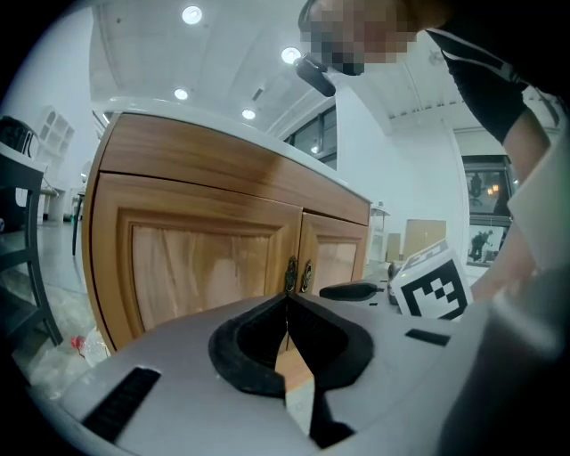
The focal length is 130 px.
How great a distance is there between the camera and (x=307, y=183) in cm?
21.8

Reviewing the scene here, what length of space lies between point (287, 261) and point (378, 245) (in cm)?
218.2

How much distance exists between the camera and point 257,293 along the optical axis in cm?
17.9

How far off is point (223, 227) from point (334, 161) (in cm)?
386.2

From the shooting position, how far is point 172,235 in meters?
0.12

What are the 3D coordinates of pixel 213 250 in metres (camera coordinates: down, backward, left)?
(0.028, -0.145, 0.082)

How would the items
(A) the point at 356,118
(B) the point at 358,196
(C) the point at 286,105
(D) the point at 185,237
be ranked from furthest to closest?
(C) the point at 286,105 → (A) the point at 356,118 → (B) the point at 358,196 → (D) the point at 185,237

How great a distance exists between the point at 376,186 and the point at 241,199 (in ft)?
8.81

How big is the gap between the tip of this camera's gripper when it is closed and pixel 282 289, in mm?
94

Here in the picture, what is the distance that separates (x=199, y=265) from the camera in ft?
0.45

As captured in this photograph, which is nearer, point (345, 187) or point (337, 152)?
point (345, 187)

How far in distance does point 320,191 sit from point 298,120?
17.533 ft

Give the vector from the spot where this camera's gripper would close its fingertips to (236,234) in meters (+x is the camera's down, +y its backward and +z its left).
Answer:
(-0.044, -0.050, 0.066)

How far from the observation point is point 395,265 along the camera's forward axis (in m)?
0.13

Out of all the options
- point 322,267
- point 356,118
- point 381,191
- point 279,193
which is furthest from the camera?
point 356,118

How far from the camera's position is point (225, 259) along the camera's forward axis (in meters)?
0.15

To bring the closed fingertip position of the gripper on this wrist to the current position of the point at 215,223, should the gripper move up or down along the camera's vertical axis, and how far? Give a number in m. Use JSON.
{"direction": "up", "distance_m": 0.057}

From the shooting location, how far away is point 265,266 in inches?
7.28

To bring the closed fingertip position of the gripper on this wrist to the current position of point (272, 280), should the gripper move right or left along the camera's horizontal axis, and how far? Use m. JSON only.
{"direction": "left", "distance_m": 0.025}

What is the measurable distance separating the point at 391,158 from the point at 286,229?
2774 mm

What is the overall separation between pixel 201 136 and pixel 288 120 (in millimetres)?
5836

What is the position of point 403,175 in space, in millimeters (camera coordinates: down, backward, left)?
(-848, -1695, -1950)

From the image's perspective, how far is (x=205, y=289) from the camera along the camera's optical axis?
0.456 feet

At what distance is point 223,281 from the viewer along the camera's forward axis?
0.498 feet

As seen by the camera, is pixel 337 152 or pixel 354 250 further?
pixel 337 152

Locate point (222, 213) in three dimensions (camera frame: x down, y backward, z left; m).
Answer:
(-0.015, -0.146, 0.071)

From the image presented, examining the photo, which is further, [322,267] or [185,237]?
[322,267]
